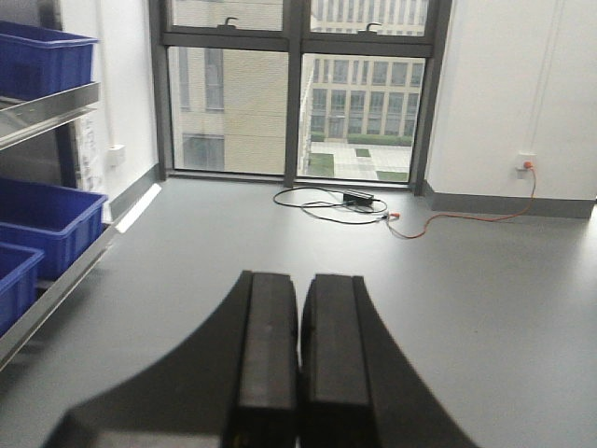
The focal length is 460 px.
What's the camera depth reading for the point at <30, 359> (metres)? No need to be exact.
roughly 1.4 meters
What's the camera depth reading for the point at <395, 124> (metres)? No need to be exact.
roughly 2.8 meters
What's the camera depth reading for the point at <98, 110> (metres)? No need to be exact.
roughly 2.1 meters
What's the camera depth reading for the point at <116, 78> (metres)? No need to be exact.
roughly 2.3 meters
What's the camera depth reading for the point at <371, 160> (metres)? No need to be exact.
roughly 2.9 meters
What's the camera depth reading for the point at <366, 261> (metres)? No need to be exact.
roughly 2.0 meters
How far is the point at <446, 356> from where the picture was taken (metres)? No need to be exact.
roughly 1.5 meters
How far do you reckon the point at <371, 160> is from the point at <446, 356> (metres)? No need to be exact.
roughly 1.6 meters
